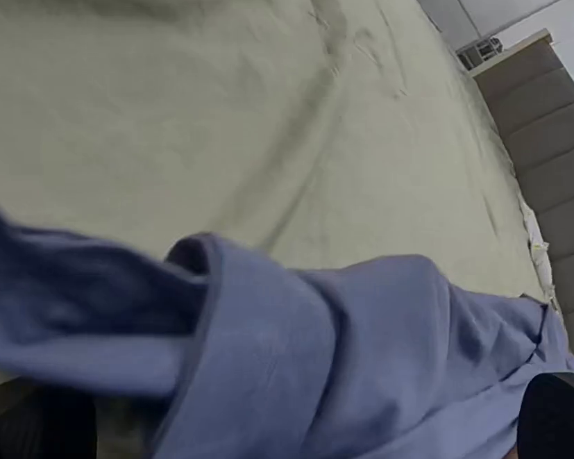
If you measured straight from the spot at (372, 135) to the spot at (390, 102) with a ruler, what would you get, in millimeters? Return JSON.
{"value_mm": 97}

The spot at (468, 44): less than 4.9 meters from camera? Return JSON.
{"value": true}

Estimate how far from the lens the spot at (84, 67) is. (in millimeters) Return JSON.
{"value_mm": 122}

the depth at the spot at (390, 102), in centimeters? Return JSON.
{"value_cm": 37.2}

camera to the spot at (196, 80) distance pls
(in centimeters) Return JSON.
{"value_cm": 16.5}

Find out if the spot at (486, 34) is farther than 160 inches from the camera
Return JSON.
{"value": false}

